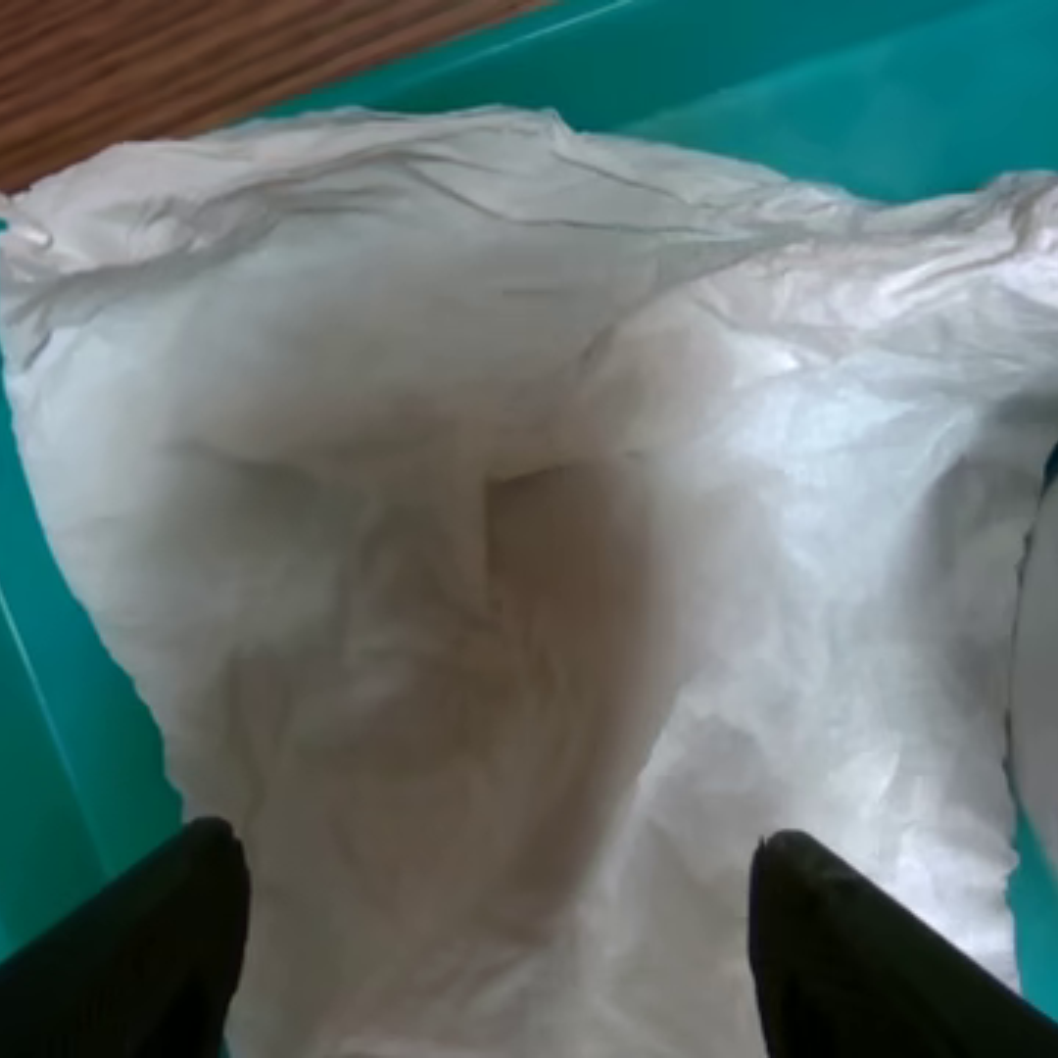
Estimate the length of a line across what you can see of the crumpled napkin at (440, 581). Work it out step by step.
True size ~ 13.3 cm
Edge pixels: (69, 581), (1015, 581)
Size in the image = 1015 - 69 = 946 px
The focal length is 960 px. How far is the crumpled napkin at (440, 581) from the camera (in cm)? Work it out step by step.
Distance from the camera = focal length * true size / size in the image = 960 * 13.3 / 946 = 13.5 cm
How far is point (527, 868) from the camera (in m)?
0.12
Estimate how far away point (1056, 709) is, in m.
0.11
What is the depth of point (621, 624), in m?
0.12
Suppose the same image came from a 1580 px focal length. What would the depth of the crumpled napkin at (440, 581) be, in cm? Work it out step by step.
Distance from the camera = focal length * true size / size in the image = 1580 * 13.3 / 946 = 22.2 cm
